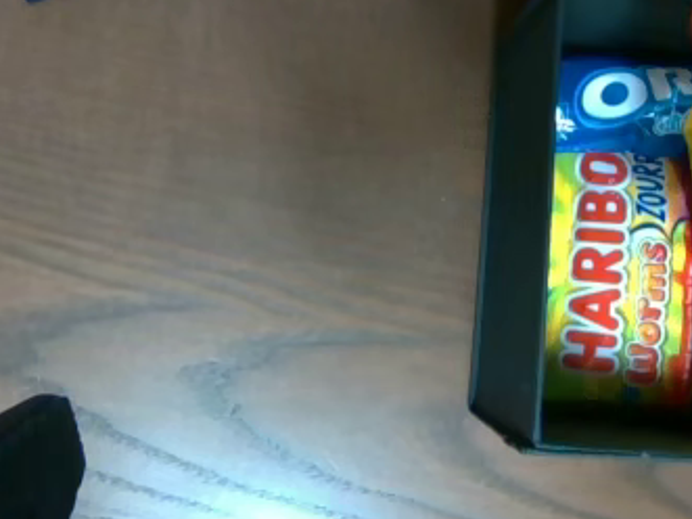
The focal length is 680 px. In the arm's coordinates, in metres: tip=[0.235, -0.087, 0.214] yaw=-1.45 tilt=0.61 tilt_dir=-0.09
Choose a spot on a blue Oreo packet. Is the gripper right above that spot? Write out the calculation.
Blue Oreo packet: at (624, 99)
Spot straight below the gripper: (310, 334)
Offset right in the image ~ 0.134 m
Offset up in the image ~ 0.106 m
Image right, in the arm's axes = (cos(yaw), sin(yaw)) = (cos(-1.45), sin(-1.45)) = (0.121, -0.993)
Image up, in the arm's axes = (-sin(yaw), cos(yaw)) = (0.993, 0.121)
Move = offset right * image right + offset up * image up = 0.134 * (0.121, -0.993) + 0.106 * (0.993, 0.121) = (0.121, -0.120) m
Target = tip + move = (0.235, -0.087) + (0.121, -0.120) = (0.356, -0.207) m
Distance to move = sqrt(0.121**2 + (-0.120)**2) = 0.170 m
Lined up (within 0.02 m)? 0.170 >= 0.02, so no
